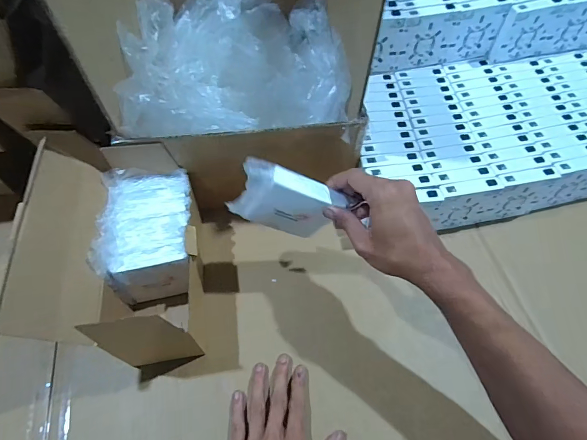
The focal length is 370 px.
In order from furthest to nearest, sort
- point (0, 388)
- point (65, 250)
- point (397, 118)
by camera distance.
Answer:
1. point (397, 118)
2. point (0, 388)
3. point (65, 250)

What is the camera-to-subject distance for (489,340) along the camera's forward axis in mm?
314

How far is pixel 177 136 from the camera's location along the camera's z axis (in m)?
0.44

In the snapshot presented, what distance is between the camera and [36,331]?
328mm

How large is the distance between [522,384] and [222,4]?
0.60 metres

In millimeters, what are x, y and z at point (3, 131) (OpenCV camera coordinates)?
(-367, -111, 472)

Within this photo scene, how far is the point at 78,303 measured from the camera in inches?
14.40

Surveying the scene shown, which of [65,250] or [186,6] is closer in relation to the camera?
[65,250]

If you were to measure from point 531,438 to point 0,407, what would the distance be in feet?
1.77

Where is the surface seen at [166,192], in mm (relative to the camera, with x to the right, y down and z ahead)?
(-158, -33, 460)

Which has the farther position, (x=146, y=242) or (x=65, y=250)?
(x=146, y=242)

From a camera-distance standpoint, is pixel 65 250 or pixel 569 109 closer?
pixel 65 250

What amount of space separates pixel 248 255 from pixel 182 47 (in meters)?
0.32

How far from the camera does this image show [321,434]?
1.303 ft

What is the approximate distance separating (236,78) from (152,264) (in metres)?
0.28

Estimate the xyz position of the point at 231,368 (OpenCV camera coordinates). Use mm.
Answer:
(-76, 181, 438)

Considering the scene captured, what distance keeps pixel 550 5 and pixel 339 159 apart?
16.23 inches

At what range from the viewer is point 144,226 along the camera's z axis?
434 mm

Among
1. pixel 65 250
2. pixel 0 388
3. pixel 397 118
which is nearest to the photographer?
pixel 65 250

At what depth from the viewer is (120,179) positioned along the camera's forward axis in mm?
459

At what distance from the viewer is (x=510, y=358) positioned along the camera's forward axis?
0.31 meters

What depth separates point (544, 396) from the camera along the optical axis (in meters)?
0.30

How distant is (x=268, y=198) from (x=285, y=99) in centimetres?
18.1
